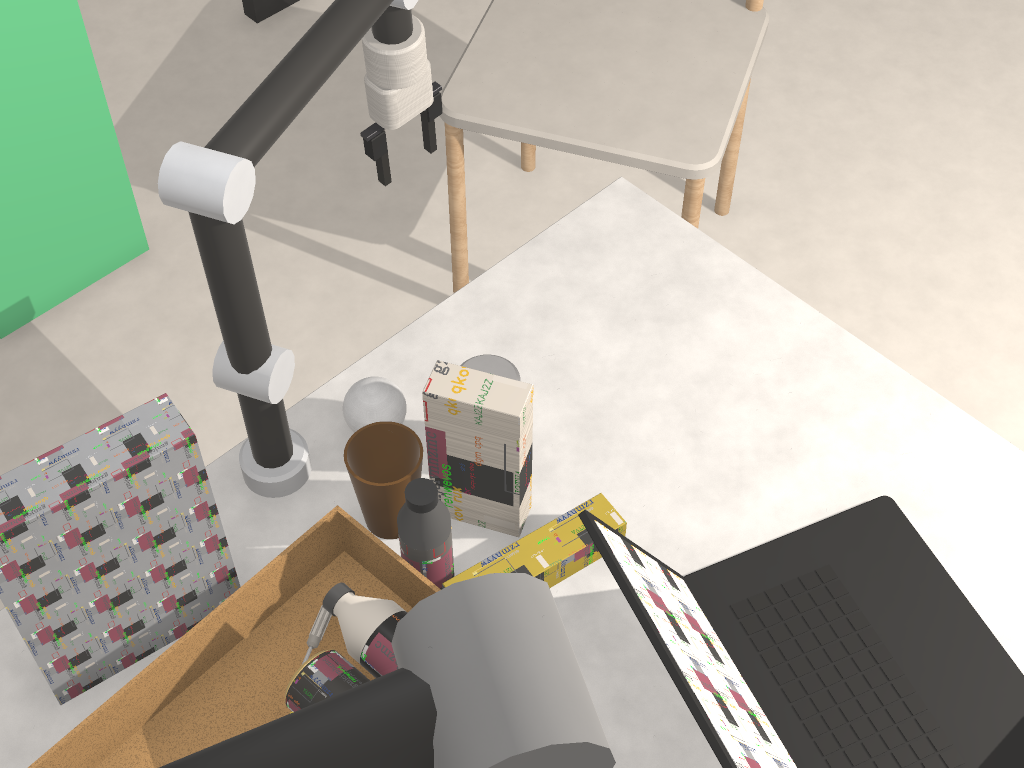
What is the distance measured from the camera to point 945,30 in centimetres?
298.8

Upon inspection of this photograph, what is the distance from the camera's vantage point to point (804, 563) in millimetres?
1396

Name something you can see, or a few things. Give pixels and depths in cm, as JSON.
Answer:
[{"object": "box", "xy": [111, 547], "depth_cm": 120.4}, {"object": "laptop", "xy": [829, 649], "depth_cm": 133.6}]

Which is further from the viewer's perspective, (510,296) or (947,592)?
(510,296)

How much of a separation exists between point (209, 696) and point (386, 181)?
1.944 feet

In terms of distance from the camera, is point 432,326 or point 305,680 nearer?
point 305,680

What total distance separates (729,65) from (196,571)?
1284 mm

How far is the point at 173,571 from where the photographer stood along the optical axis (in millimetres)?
1281

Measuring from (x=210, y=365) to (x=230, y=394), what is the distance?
0.248ft

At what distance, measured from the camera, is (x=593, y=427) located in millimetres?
1515

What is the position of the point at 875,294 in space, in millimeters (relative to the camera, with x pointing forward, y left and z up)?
(2525, -646, 159)

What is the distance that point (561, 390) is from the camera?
5.073ft

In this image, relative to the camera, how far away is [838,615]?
1.359m

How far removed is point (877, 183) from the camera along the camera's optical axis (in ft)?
8.863

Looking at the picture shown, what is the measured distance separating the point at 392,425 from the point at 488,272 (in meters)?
0.336

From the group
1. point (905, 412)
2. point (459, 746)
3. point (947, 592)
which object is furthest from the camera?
point (905, 412)

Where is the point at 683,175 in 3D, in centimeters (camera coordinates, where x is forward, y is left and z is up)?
(207.9, -25.1, 30.5)

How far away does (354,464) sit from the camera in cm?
138.5
